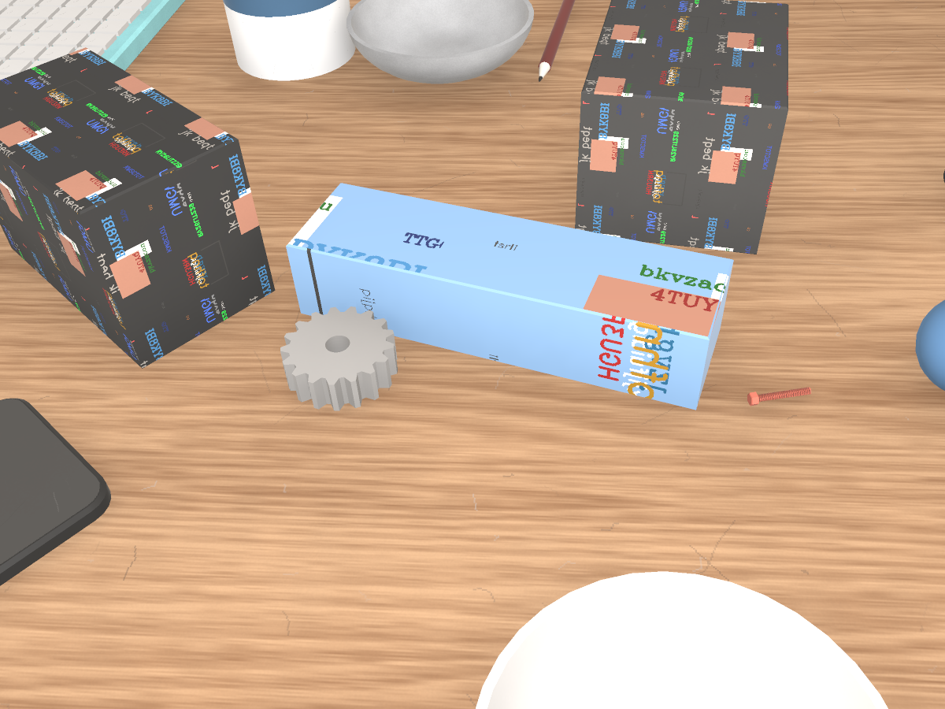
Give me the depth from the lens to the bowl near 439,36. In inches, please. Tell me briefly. Looks like 23.2 inches.
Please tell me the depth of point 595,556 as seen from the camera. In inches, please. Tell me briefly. 12.2 inches or so.
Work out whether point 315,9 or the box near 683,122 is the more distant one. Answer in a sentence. I'd go with point 315,9.
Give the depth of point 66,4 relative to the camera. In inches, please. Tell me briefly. Approximately 24.4 inches.
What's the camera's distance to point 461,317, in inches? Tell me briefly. 14.5 inches from the camera.
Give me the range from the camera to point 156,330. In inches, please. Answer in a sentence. Point 156,330 sits about 14.9 inches away.
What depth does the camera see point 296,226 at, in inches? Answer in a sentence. The camera is 17.9 inches from point 296,226.
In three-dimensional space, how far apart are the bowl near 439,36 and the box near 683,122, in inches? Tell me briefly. About 10.0 inches apart.
